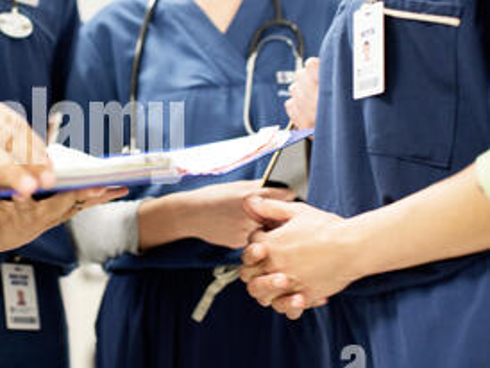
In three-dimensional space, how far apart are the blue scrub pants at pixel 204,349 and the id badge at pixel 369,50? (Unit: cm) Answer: 47.5cm
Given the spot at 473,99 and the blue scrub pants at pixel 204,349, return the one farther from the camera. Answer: The blue scrub pants at pixel 204,349
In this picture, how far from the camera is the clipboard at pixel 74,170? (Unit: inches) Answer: 37.1in
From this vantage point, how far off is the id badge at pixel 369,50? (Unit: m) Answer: 1.120m
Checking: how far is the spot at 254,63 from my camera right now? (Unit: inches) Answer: 58.8in
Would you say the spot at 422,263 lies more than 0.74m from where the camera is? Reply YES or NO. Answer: YES
